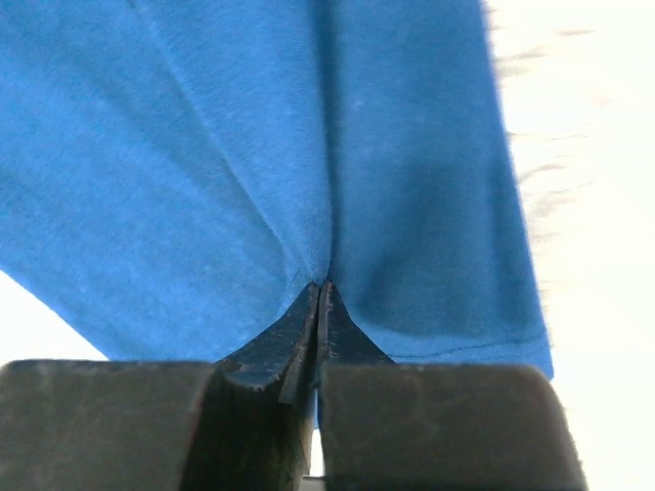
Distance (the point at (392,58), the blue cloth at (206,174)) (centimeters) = 7
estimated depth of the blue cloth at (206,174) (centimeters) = 14
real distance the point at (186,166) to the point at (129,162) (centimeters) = 2
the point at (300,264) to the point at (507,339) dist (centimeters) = 9
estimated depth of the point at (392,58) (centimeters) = 12
